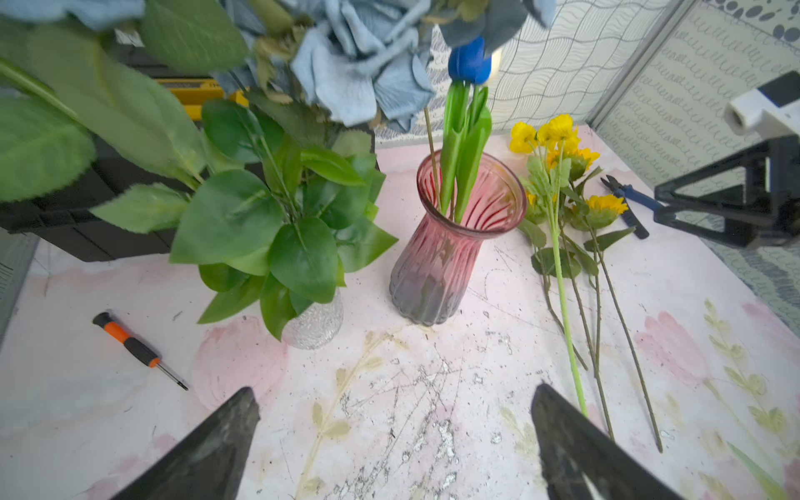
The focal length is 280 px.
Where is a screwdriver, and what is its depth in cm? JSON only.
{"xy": [143, 353], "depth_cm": 32.6}
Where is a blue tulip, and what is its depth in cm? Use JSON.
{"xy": [468, 66], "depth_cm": 20.7}
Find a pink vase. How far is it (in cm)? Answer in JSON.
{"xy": [431, 271], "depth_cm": 30.9}
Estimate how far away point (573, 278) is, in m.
0.438
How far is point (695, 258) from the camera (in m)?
0.538
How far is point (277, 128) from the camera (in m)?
0.171
